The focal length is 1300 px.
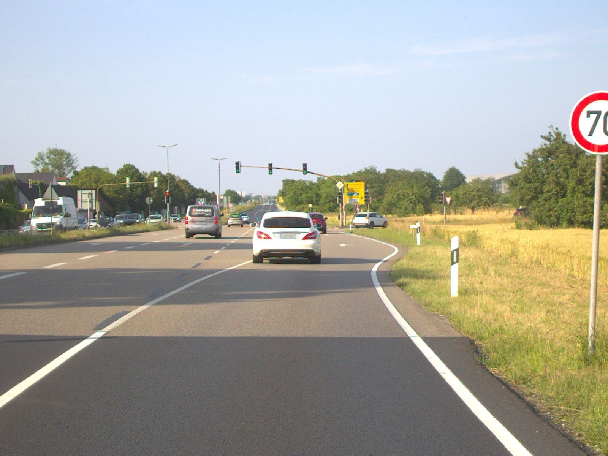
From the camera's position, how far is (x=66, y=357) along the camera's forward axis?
519 inches

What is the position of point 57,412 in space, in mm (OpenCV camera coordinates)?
(-1835, 1359, 9678)

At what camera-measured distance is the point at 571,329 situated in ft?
52.0

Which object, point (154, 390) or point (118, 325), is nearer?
point (154, 390)

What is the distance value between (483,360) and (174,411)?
4.37 m

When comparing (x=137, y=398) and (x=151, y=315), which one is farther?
(x=151, y=315)

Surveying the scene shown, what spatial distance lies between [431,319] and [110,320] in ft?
14.5

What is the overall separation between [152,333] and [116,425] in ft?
21.8

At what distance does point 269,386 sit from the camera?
1113 cm

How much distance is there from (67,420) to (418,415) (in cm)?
256

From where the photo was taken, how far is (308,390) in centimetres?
1096

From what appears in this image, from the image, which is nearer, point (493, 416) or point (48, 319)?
point (493, 416)

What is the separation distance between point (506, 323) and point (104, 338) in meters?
5.20

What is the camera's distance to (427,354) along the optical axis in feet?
44.4

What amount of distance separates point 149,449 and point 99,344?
6.37 metres

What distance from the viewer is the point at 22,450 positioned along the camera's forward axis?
824cm

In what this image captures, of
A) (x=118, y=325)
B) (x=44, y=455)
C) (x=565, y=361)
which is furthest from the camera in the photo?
(x=118, y=325)

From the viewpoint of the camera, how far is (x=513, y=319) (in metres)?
17.2

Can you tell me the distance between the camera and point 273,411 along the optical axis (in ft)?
32.1

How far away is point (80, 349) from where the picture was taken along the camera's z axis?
13.9m

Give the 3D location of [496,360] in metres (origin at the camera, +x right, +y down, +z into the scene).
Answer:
(1.99, 1.36, 13.47)

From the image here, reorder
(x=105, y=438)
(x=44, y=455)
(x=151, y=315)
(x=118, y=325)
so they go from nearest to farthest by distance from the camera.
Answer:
(x=44, y=455) → (x=105, y=438) → (x=118, y=325) → (x=151, y=315)

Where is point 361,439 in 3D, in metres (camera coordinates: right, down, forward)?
(0.38, 1.39, 8.63)
